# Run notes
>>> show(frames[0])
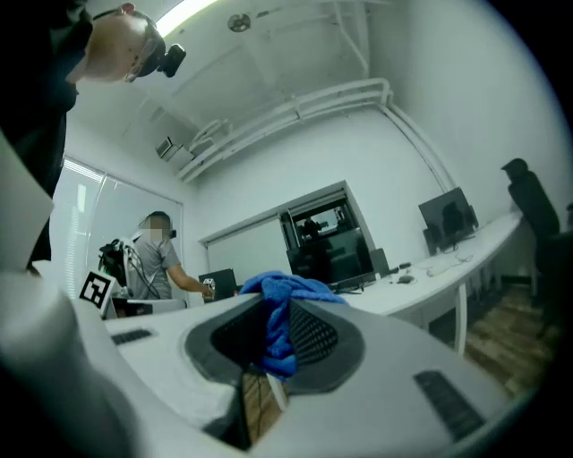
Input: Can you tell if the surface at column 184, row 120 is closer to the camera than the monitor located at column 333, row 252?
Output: no
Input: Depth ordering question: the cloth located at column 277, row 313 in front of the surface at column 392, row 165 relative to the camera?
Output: yes
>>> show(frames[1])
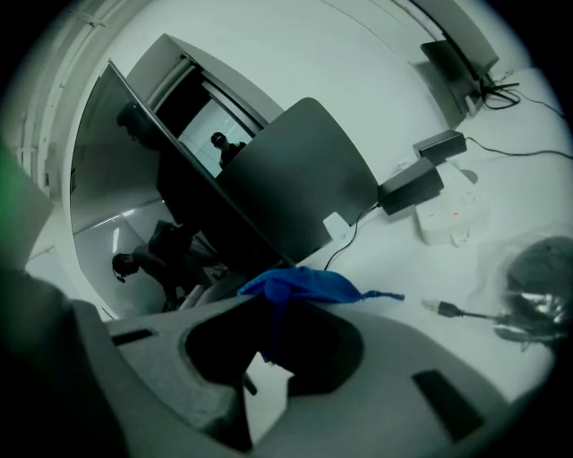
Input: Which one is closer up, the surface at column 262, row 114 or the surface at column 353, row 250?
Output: the surface at column 353, row 250
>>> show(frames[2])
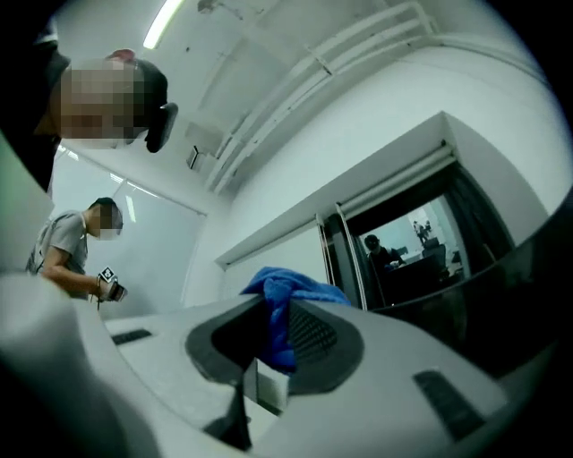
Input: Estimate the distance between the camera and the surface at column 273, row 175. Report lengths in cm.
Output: 119.6 cm
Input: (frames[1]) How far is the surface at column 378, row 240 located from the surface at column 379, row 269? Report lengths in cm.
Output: 5.6 cm
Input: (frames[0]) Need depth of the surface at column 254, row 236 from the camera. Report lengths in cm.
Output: 170.7 cm
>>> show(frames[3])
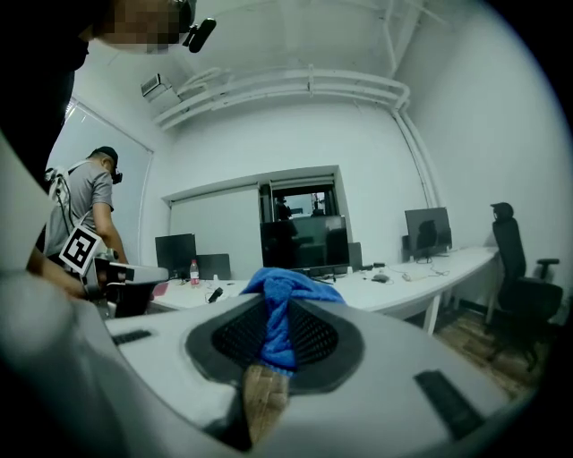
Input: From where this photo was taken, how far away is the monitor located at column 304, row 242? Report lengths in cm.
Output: 92.5 cm
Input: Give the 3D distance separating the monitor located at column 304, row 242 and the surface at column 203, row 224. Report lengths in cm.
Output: 119.0 cm
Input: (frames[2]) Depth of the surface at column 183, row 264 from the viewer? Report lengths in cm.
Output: 126.8 cm
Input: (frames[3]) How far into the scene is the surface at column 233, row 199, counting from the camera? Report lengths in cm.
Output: 144.6 cm
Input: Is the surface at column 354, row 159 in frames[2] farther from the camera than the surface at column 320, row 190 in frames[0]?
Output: no
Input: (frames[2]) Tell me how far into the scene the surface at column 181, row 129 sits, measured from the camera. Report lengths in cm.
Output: 175.7 cm
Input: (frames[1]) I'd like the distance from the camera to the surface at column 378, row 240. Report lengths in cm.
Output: 18.5 cm
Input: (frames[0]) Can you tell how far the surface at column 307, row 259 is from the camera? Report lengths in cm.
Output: 104.3 cm
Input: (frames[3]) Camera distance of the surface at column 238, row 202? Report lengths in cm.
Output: 143.4 cm
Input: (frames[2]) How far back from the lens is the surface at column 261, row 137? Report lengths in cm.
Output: 127.0 cm
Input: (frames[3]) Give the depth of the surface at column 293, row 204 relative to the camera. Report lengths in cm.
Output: 151.1 cm
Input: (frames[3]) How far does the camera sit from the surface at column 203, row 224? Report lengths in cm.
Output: 145.1 cm
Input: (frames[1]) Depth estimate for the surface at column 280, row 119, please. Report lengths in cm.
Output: 19.7 cm
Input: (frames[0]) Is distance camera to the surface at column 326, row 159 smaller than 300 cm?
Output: yes
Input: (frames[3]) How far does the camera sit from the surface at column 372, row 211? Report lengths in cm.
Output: 111.7 cm
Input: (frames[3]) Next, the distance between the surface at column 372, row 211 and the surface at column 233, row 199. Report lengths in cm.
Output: 142.6 cm
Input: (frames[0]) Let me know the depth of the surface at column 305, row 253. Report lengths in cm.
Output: 105.7 cm
